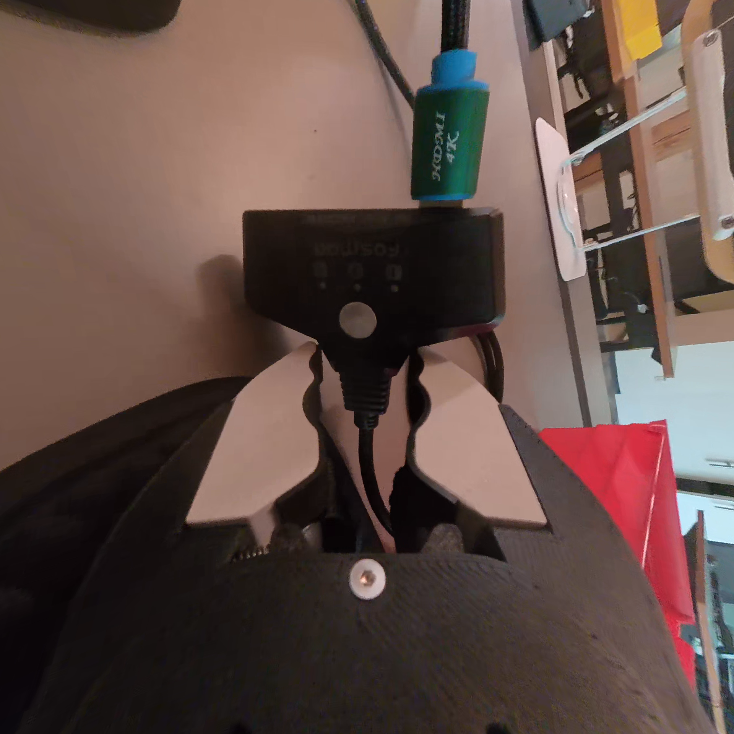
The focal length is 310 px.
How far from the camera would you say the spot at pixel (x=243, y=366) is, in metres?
0.130 metres from the camera.
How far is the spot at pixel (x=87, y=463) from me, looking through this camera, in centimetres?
I'd estimate 8.4 centimetres.
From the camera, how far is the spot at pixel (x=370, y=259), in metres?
It's roughly 0.099 metres from the lens.
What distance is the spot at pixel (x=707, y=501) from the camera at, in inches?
Around 138.7 inches.
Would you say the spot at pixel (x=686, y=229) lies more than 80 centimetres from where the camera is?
Yes.
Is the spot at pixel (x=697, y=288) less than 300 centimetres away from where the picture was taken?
Yes.
